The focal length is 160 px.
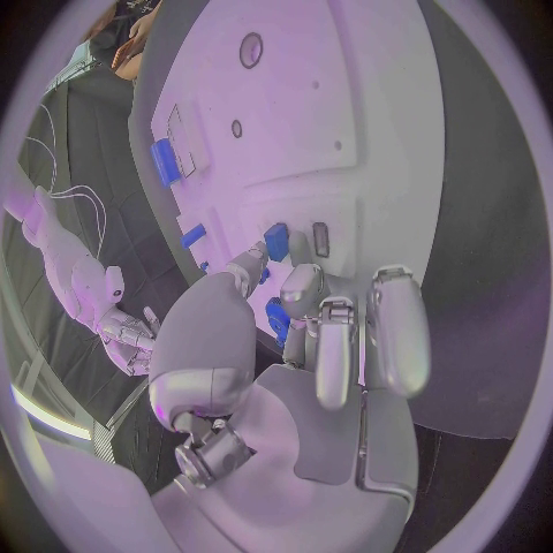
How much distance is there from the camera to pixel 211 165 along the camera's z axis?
15.0 centimetres

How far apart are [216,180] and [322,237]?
0.440ft

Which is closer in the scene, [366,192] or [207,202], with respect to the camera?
[366,192]

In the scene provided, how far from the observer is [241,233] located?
18.1 cm

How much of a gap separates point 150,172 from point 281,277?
0.46 metres

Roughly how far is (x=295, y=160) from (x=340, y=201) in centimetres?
3.7

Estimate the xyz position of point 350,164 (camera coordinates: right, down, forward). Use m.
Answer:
(0.040, -0.053, 0.074)

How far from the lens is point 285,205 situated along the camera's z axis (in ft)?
0.38

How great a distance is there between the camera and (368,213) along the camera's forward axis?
0.287 ft

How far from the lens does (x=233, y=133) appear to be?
0.353 feet

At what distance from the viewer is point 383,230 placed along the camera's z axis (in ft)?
0.28

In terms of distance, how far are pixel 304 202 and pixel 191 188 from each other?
193 mm

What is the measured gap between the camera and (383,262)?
0.10 metres

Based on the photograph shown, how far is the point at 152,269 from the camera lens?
85.5cm

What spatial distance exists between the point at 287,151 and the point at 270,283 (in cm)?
13.4

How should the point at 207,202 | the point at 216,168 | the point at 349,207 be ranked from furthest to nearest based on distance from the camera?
the point at 207,202 → the point at 216,168 → the point at 349,207

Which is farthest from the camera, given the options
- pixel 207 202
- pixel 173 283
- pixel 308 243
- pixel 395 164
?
pixel 173 283

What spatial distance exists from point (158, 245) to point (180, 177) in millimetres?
933

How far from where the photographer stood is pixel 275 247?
12.1 centimetres

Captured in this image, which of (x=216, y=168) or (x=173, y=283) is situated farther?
(x=173, y=283)

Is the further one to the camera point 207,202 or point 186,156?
point 207,202

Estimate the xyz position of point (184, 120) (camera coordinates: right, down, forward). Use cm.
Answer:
(-10.1, -13.6, 11.5)

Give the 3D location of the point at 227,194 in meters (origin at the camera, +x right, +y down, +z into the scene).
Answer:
(-0.058, -0.077, 0.159)
